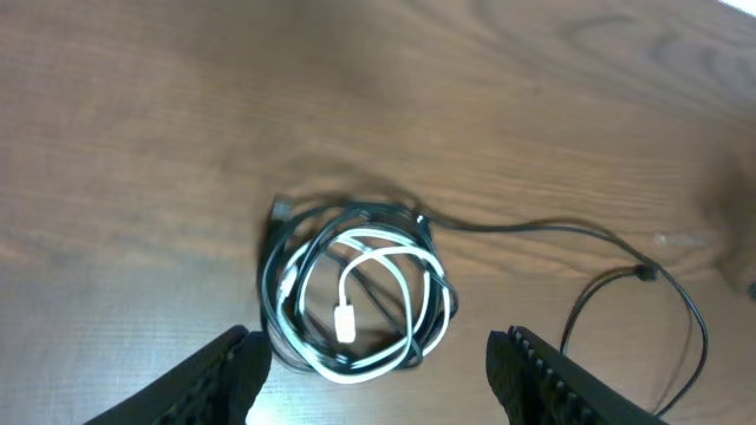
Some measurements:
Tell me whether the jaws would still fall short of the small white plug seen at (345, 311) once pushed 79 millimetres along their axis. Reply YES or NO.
YES

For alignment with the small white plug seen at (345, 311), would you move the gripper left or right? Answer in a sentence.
Relative to the end effector, the small white plug seen at (345, 311) falls on the left.

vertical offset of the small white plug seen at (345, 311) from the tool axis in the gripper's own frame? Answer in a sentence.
For the arm to point straight at the small white plug seen at (345, 311), its up/down shift in the end effector's frame is 127 millimetres down.

